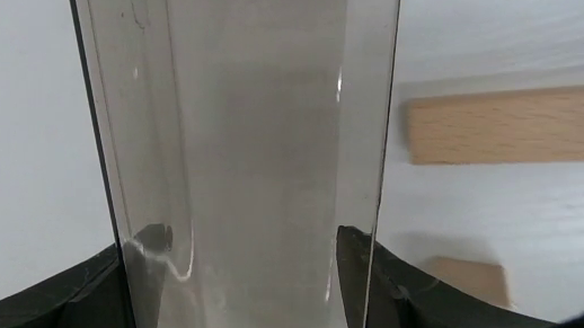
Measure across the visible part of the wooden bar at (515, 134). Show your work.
True size ~ 2.5 cm
Edge pixels: (514, 92), (517, 161)
Size in pixels = sqrt((517 - 514)**2 + (161 - 92)**2) = 69 px
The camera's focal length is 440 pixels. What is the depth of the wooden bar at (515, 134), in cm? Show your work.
Depth = focal length * true size / size in pixels = 440 * 2.5 / 69 = 15.9 cm
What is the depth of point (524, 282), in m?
0.185
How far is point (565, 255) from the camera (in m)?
0.175
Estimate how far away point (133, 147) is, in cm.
15.9
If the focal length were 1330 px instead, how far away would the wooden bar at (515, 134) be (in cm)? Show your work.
Depth = focal length * true size / size in pixels = 1330 * 2.5 / 69 = 48.2 cm
